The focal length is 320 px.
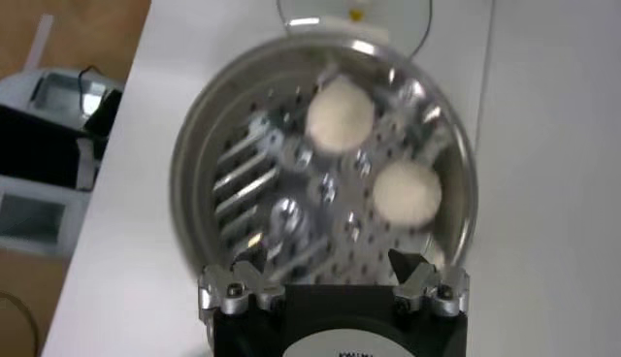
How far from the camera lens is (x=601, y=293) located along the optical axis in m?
0.561

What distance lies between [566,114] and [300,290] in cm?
67.9

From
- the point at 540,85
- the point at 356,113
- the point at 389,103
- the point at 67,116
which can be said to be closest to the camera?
the point at 356,113

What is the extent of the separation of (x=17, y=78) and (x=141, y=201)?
36.23 inches

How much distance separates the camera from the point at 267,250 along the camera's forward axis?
0.356m

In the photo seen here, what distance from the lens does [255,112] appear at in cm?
37.5

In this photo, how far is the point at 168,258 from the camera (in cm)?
47.5

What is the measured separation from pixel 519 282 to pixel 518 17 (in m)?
0.499

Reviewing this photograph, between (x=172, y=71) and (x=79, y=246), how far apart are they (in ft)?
0.993

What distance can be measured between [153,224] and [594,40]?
2.909ft

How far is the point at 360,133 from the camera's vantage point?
361 mm

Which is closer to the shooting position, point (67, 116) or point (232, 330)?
point (232, 330)

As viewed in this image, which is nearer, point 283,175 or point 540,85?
point 283,175

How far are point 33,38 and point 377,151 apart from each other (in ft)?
4.856

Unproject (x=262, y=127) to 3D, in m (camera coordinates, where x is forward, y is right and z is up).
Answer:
(0.373, -0.061, 0.061)

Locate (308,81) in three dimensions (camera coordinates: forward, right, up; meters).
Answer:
(0.385, -0.007, 0.119)

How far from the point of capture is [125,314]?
18.02 inches

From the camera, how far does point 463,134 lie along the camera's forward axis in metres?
0.319

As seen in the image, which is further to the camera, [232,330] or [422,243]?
[422,243]

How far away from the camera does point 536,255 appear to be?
1.818ft

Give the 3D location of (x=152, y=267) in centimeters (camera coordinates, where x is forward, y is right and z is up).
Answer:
(47.1, -24.1, -13.0)

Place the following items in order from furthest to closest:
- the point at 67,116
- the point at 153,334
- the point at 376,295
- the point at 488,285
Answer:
the point at 67,116 → the point at 488,285 → the point at 153,334 → the point at 376,295

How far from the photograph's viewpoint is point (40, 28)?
1.198m
